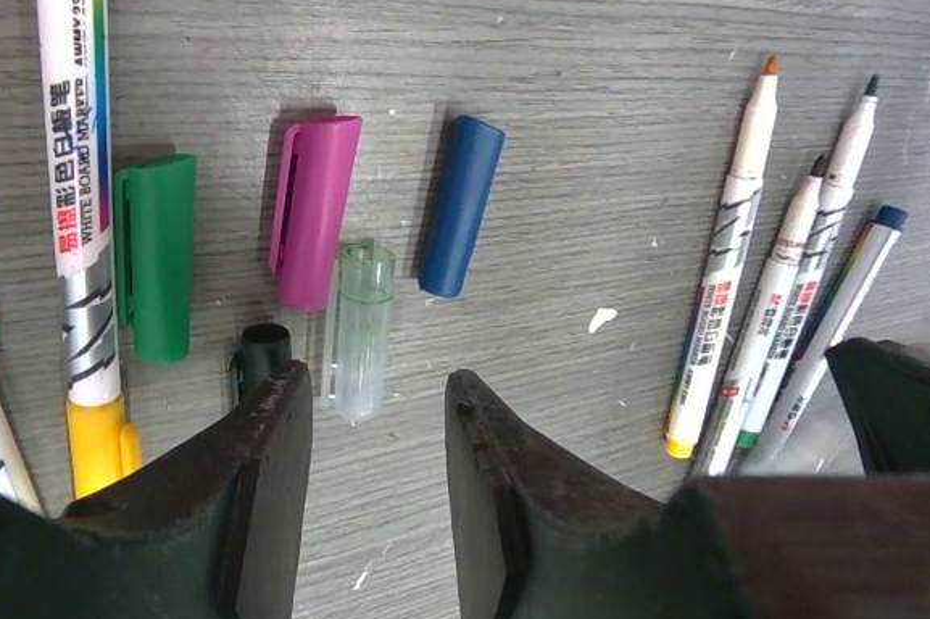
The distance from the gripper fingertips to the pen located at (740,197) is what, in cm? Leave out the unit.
13.0
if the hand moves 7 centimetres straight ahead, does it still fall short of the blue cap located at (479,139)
no
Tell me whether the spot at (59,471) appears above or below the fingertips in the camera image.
below
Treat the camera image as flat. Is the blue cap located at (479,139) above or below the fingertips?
above
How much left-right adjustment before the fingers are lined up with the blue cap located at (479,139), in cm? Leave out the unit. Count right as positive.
2.3
